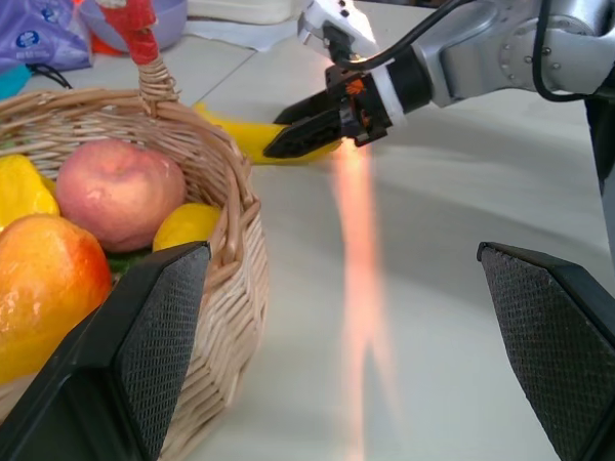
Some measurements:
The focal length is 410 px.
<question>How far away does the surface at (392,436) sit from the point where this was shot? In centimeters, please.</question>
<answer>Roughly 19.8 centimeters</answer>
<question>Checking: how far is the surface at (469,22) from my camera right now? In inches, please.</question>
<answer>Roughly 10.5 inches</answer>
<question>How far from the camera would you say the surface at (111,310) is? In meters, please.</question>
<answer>Roughly 0.067 meters</answer>
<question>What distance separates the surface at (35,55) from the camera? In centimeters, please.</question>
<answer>Roughly 47.5 centimeters</answer>
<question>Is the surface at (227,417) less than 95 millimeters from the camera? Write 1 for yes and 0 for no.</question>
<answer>0</answer>
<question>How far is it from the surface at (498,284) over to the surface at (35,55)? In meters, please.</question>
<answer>Roughly 0.573 meters</answer>
